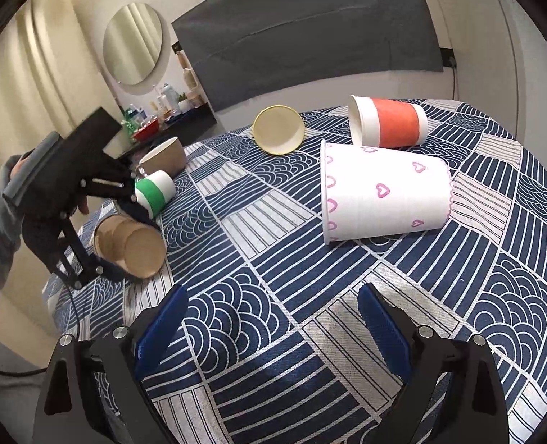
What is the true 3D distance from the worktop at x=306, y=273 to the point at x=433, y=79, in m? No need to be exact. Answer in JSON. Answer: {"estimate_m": 1.03}
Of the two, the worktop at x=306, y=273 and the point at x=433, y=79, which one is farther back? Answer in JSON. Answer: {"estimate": "point at x=433, y=79"}
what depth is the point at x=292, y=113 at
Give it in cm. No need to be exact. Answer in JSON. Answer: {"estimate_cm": 29}
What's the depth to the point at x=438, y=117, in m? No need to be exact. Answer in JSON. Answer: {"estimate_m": 0.27}
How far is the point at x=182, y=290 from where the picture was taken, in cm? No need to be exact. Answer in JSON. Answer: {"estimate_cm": 11}
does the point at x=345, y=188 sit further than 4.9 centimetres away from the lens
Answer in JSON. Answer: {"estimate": true}
